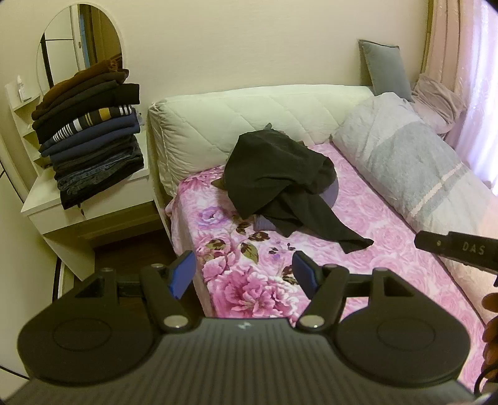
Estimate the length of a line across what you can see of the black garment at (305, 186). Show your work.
Physical size: about 27.9 cm
Opposite edges: (285, 236), (320, 153)
Size in the image = sqrt((320 - 285)^2 + (236 - 153)^2) = 90 px
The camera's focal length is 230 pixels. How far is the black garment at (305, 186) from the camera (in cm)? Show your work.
Depth = focal length * physical size / size in the image = 230 * 27.9 / 90 = 71.3 cm
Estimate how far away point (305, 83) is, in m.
1.12
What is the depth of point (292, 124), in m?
1.00
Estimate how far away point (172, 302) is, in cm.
6.9
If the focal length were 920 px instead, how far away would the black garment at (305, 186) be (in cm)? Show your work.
Depth = focal length * physical size / size in the image = 920 * 27.9 / 90 = 285.2 cm
